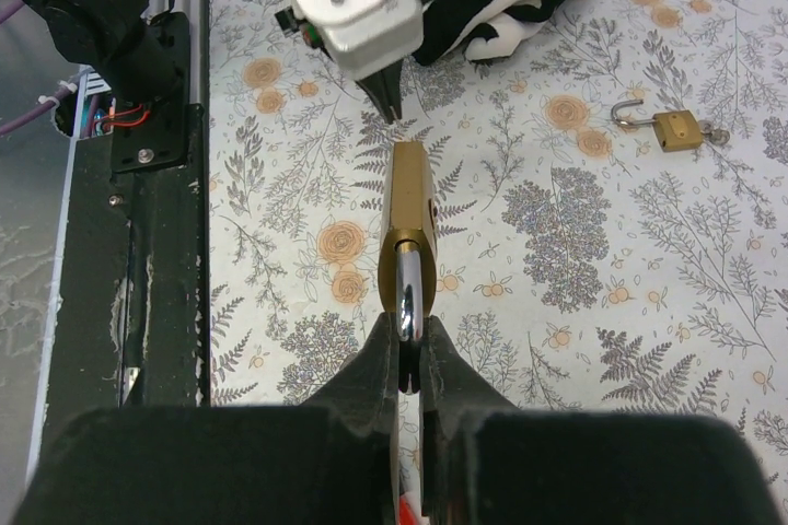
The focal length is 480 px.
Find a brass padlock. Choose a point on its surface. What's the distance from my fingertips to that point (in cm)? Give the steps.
Where the fingertips would meet: pixel (412, 326), depth ≈ 14.9 cm
Brass padlock: pixel (682, 131), depth ≈ 40.5 cm
Ahead = object depth - fingertip depth = 40.5 - 14.9 = 25.6 cm
Right of the fingertips ≈ 23.1 cm
Down from the fingertips ≈ -13.6 cm
Distance = √(ahead² + right² + down²) = √(25.6² + 23.1² + (-13.6)²) = 37.1 cm
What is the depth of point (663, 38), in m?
0.461
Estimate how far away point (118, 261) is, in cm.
40.1
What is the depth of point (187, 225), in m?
0.414
